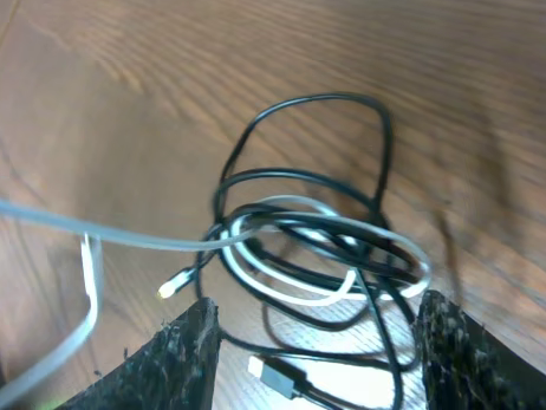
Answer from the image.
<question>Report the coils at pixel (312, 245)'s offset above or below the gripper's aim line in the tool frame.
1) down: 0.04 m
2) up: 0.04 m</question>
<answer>1</answer>
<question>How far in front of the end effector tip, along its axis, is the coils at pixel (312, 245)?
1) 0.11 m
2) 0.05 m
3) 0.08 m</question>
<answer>1</answer>
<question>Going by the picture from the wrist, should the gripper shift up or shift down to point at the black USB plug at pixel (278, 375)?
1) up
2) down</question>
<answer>2</answer>
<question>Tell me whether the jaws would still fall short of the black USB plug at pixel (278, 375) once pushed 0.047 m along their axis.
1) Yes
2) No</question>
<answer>1</answer>
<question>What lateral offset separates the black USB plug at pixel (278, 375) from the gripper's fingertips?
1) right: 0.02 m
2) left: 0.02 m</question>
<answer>2</answer>
